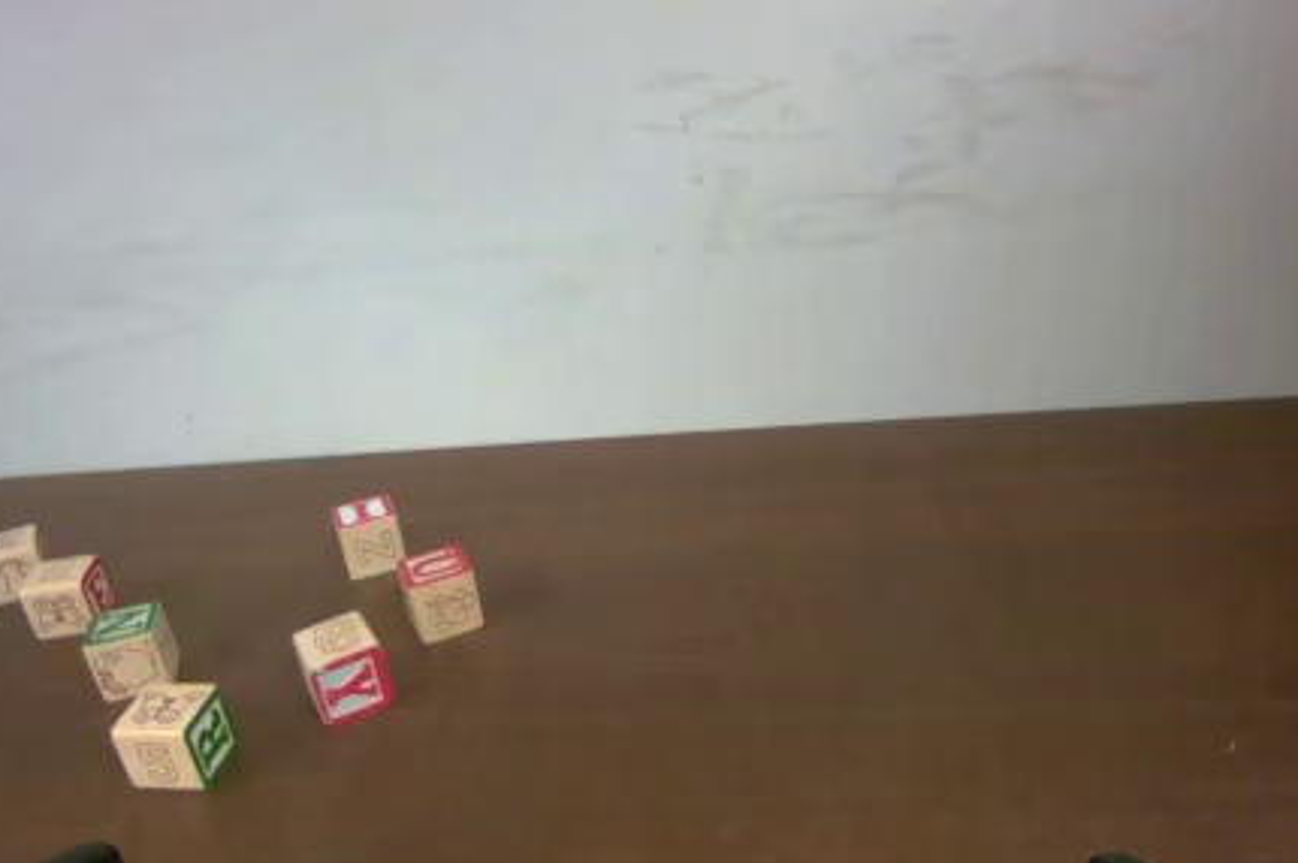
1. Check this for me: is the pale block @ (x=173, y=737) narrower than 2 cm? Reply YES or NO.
NO.
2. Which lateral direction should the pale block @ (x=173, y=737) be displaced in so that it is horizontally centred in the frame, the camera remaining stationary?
Right.
